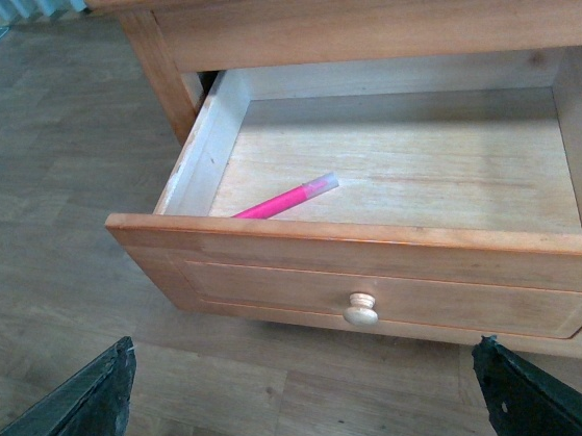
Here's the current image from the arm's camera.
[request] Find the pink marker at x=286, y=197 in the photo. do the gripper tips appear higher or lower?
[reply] Lower.
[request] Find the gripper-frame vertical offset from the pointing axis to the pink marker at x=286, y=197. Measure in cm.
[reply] Down: 8.5 cm.
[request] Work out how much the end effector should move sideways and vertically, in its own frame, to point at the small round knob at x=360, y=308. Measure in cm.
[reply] Right: 6.0 cm / down: 10.9 cm.
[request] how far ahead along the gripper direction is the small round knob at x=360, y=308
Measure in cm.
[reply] 15.8 cm.
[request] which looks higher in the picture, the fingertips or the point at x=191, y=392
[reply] The fingertips.
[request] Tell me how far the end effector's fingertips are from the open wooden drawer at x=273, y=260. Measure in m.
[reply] 0.187 m.
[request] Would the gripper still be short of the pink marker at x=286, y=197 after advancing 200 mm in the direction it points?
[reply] Yes.
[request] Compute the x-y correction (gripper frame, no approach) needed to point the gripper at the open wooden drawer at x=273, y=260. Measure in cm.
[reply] Left: 0.1 cm / down: 7.8 cm.
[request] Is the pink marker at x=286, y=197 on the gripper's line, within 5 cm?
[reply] No.
